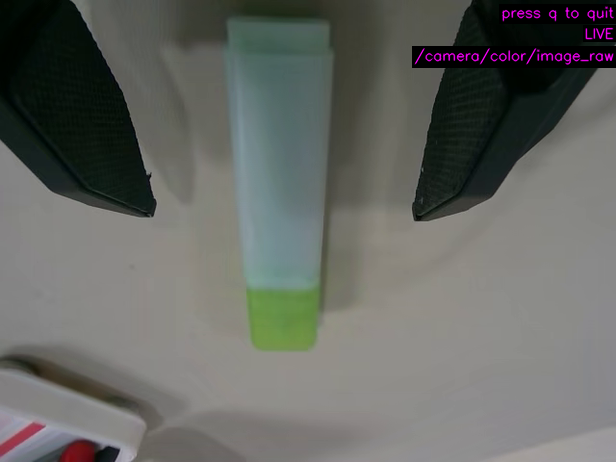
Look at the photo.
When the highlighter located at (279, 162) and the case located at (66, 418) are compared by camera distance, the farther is the case.
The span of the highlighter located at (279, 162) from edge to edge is 24 mm.
